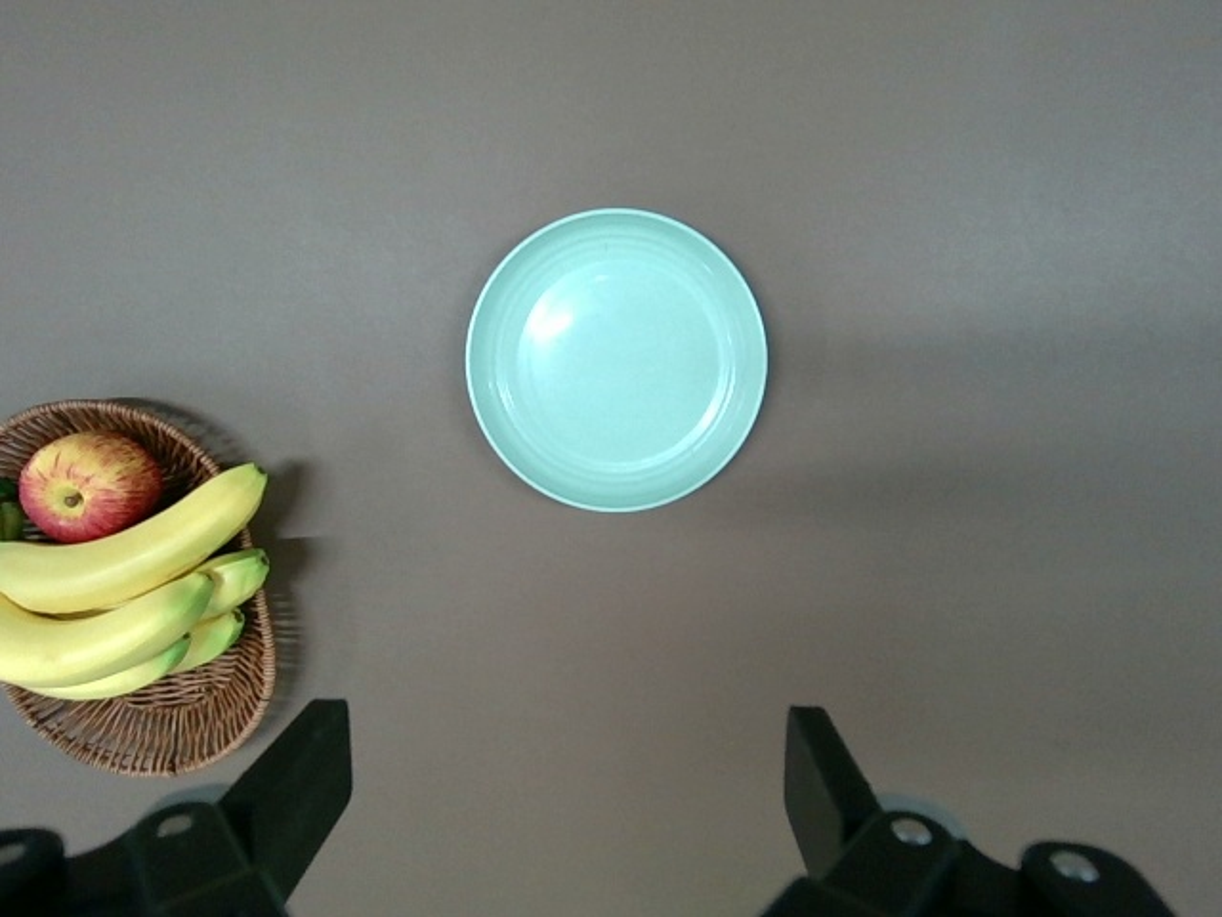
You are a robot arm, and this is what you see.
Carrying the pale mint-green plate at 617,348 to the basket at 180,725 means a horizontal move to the left in the frame.
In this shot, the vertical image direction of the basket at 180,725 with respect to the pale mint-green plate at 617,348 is down.
